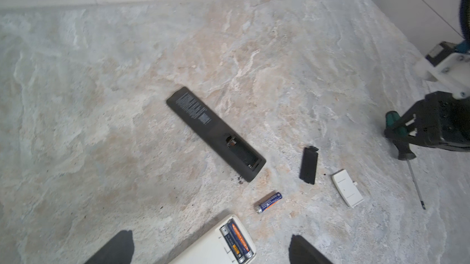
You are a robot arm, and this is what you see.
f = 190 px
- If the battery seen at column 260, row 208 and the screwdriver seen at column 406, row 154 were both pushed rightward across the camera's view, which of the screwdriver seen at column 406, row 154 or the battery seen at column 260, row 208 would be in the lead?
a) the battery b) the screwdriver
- b)
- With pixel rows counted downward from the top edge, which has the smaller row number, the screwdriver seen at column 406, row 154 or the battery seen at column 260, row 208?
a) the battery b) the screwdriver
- b)
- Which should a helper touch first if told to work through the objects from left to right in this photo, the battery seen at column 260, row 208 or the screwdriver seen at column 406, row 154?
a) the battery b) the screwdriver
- a)
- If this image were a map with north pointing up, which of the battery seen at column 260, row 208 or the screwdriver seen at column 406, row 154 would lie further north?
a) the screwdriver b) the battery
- a)
